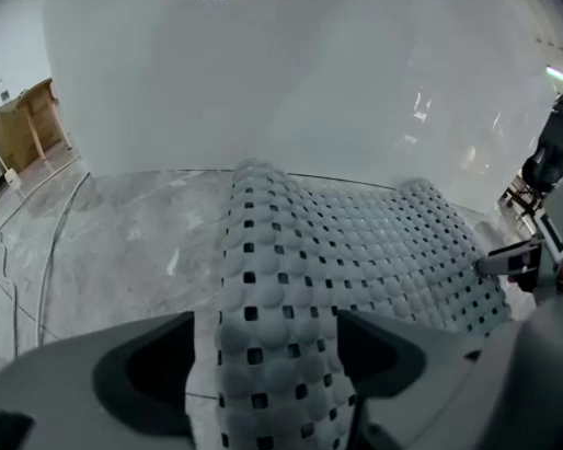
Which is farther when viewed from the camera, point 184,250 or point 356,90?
point 356,90

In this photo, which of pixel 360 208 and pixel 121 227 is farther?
pixel 360 208

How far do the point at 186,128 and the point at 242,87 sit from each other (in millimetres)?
121

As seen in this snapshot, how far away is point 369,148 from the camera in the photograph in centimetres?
28.9

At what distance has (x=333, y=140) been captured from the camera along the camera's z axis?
0.280m

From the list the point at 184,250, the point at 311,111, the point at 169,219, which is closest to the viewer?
the point at 184,250

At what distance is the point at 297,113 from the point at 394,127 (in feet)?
0.612

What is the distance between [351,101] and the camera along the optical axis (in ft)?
0.752

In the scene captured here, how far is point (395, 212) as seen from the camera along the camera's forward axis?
280 millimetres

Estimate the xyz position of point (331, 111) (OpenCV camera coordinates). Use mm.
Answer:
(84, -190, 243)

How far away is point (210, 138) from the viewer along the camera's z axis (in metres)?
0.265

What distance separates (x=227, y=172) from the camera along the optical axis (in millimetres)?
308

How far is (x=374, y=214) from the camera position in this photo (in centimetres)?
26.8

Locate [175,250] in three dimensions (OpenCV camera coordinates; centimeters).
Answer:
(-12.9, 3.0, 17.9)

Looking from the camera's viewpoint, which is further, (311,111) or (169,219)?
(311,111)

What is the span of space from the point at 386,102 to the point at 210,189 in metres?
0.340

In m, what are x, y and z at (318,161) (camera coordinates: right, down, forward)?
(0.072, -0.124, 0.310)

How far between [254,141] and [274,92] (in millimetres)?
89

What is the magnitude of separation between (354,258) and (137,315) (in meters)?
0.255

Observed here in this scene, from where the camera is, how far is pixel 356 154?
0.985 feet

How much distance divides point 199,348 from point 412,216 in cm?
38.2

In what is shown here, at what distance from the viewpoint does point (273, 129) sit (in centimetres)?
26.4

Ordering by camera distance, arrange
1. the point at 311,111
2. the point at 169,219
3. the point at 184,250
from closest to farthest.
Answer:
the point at 184,250
the point at 169,219
the point at 311,111
